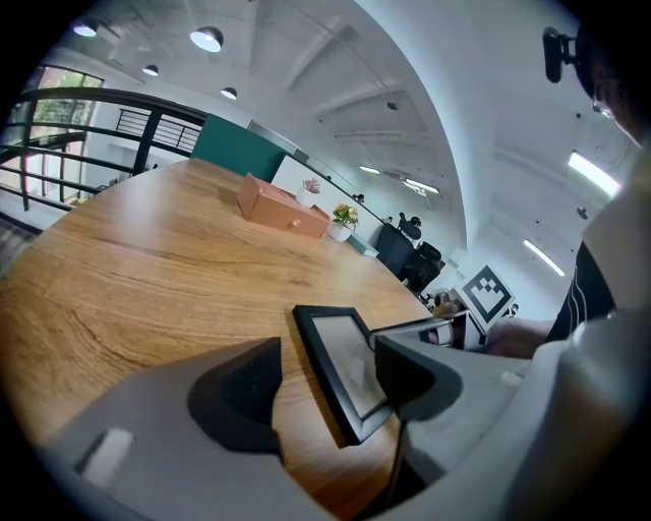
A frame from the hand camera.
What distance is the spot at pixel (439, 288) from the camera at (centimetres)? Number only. 411.2
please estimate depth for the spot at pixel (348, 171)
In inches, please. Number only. 225.5
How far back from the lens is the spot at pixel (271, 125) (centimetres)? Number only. 399.1
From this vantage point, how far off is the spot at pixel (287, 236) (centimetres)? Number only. 36.7
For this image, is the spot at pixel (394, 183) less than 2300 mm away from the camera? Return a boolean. false
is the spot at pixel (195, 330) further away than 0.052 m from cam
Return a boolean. true
